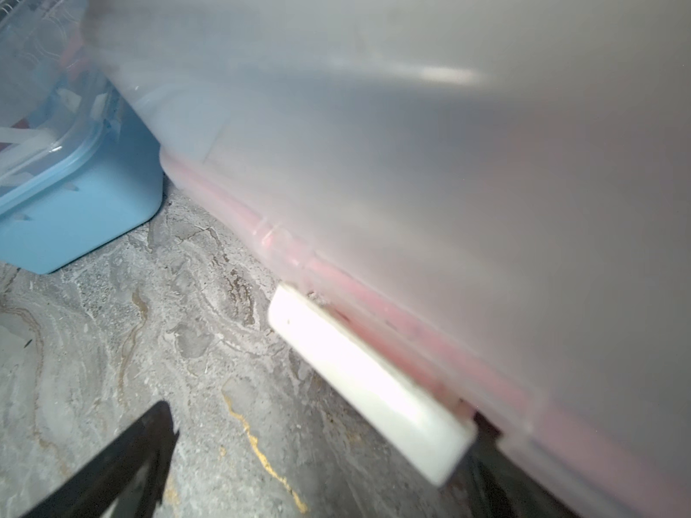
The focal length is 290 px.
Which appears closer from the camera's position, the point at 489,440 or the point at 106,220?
the point at 489,440

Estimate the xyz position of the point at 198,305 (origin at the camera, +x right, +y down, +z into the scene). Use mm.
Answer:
(-98, 29, 183)

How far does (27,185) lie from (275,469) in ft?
0.750

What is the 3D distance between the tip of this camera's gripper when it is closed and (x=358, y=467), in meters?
0.047

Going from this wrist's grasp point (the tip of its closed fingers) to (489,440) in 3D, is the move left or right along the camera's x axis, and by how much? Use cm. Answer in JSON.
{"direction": "right", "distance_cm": 5.0}

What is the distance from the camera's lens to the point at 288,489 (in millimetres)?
127

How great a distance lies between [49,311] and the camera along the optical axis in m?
0.215

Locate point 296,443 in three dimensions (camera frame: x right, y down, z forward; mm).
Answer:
(-23, 80, 134)

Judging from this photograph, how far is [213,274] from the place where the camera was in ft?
0.629

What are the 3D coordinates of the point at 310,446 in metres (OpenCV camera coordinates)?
(-0.017, 0.080, 0.133)

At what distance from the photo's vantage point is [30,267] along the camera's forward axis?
0.733 feet

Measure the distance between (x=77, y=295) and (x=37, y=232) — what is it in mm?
53

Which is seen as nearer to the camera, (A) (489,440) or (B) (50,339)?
(A) (489,440)

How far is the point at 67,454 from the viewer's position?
157mm

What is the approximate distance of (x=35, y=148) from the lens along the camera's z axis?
165 millimetres

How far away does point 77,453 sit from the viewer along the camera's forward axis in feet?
0.512

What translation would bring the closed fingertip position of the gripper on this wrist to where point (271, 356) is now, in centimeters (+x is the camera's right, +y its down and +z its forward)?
(-3.2, 0.0, 6.1)

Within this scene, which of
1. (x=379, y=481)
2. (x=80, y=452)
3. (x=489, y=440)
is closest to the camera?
(x=489, y=440)

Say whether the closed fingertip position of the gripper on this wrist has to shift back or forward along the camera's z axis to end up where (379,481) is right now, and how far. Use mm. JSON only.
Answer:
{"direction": "forward", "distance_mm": 26}

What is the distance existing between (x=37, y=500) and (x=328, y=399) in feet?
0.581

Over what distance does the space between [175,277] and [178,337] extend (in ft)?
0.146

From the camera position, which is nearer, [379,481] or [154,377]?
[379,481]

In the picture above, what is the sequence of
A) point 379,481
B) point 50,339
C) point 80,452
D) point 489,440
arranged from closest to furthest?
point 489,440 < point 379,481 < point 80,452 < point 50,339

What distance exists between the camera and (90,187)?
19.0cm

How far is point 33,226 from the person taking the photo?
7.69 inches

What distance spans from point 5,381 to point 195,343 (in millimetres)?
168

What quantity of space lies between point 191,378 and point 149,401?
2.9 cm
